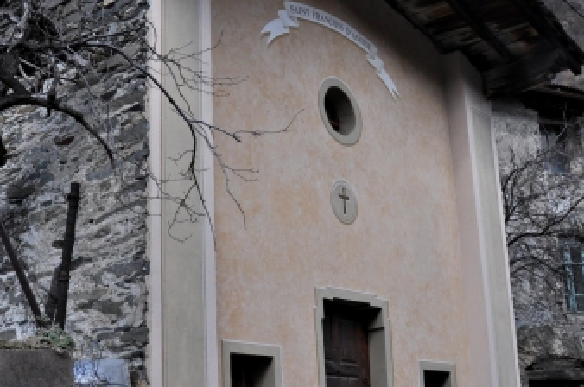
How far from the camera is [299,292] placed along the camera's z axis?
24.6 feet

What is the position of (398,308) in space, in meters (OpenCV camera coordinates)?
(0.89, 0.96, 8.56)

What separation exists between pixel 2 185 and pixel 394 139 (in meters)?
3.54

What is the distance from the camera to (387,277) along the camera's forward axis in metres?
8.52

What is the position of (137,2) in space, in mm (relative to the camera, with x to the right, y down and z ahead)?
(-1039, -1283, 6755)

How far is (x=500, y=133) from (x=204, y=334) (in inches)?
354

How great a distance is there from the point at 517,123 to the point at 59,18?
8948mm

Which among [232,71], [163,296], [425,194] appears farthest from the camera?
[425,194]

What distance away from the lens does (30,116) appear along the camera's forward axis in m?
7.33

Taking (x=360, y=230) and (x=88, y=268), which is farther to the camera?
(x=360, y=230)

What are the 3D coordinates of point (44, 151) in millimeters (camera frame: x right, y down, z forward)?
(-1755, -300, 7120)

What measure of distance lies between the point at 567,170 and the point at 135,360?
10.6 m

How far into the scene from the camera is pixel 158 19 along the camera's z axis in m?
6.65

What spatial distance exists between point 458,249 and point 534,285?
16.0 feet

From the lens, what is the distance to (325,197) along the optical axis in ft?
26.2

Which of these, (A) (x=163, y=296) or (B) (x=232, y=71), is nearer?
(A) (x=163, y=296)

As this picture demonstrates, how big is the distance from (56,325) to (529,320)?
9.47 meters

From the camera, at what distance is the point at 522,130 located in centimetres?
1480

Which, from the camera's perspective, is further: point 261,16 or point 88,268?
point 261,16

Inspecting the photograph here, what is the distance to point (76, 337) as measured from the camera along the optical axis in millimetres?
6352

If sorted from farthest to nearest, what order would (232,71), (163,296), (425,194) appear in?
(425,194) > (232,71) > (163,296)

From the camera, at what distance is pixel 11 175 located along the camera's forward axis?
7291mm

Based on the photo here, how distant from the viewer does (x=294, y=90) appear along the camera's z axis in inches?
314
